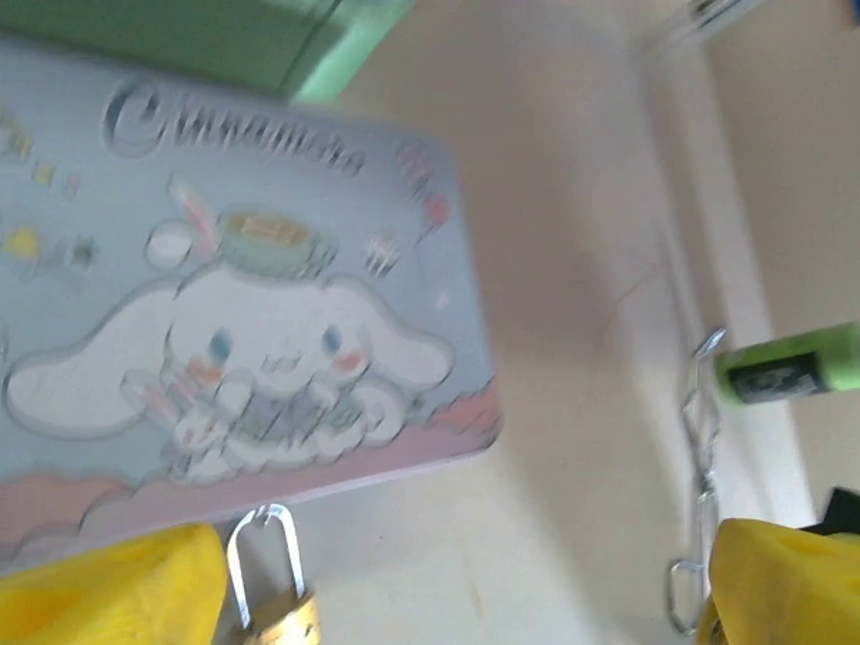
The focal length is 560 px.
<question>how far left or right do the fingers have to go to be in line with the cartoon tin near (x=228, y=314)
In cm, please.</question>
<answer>Approximately 6.9 cm to the left.</answer>
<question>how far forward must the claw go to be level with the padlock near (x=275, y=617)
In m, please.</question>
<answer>0.066 m.</answer>
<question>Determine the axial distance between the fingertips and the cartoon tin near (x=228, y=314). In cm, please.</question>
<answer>Approximately 7.9 cm.</answer>
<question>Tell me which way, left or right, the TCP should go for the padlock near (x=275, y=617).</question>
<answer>Left.</answer>
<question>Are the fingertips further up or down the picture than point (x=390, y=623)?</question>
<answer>In the picture, the fingertips appear further up.</answer>
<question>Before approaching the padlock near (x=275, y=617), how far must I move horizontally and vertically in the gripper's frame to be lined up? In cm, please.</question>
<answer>Shift 6.8 cm to the left and 10.7 cm down.</answer>
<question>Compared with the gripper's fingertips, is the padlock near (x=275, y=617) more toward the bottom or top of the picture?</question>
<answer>The padlock near (x=275, y=617) is nearer the bottom of the picture than the gripper's fingertips.</answer>
